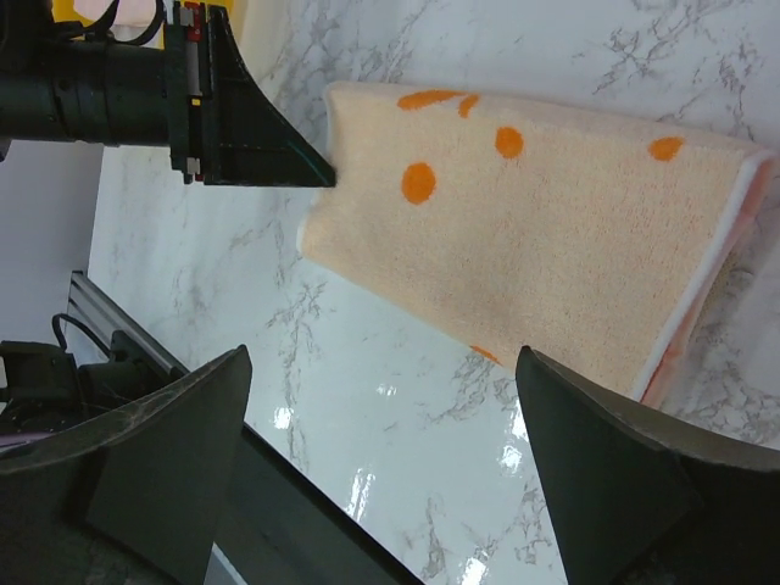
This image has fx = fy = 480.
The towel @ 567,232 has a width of 13 cm.
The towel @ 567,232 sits 22 cm from the camera.
